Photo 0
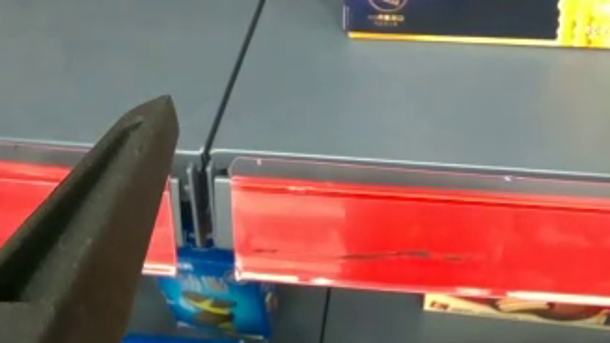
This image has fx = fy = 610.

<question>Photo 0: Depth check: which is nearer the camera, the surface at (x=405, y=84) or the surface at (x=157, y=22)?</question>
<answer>The surface at (x=405, y=84).</answer>
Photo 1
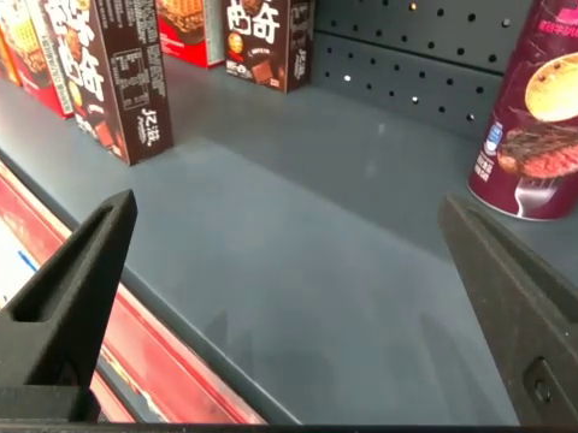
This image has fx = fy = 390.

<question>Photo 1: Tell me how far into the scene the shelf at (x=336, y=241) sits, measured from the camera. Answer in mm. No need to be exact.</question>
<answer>Approx. 275 mm.</answer>
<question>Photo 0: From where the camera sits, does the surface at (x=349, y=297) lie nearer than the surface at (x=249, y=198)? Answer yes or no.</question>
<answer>No.</answer>
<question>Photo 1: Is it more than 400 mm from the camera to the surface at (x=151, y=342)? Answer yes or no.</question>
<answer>No.</answer>
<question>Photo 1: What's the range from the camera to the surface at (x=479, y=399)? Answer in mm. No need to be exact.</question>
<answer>Approx. 196 mm.</answer>
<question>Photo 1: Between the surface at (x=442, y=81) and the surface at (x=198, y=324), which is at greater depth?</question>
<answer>The surface at (x=442, y=81).</answer>
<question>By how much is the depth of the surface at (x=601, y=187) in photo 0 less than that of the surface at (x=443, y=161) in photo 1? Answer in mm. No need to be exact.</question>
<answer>150 mm.</answer>
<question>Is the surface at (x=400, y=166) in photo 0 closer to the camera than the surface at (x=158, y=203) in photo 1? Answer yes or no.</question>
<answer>Yes.</answer>
